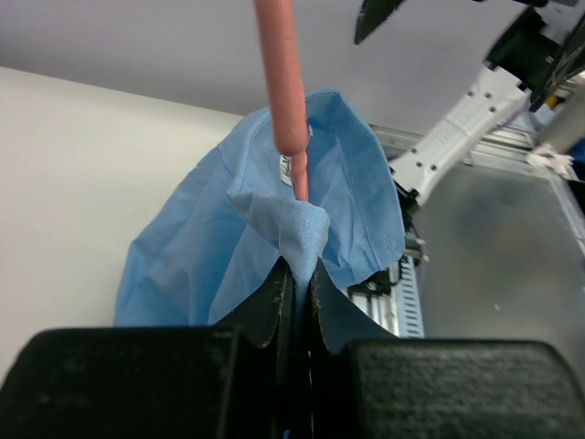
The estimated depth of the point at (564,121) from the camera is 0.816 meters.
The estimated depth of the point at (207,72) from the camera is 0.713 meters.
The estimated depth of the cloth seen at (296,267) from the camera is 0.117 meters.
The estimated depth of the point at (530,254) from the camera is 0.684 meters.
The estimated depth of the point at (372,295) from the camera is 0.555 meters.
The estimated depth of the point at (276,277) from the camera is 0.118 meters.
